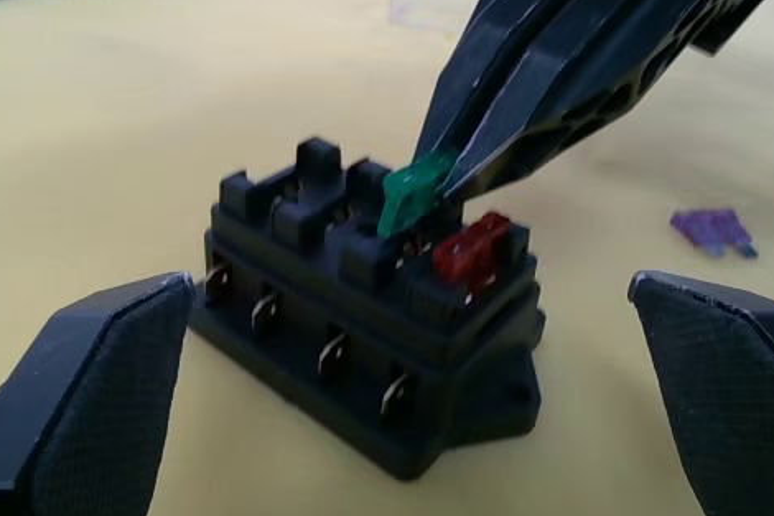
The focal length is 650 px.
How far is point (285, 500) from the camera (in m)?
0.114
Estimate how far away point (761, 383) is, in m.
0.071
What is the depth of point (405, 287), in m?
0.118
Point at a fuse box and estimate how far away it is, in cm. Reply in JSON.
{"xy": [376, 325], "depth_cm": 12.2}
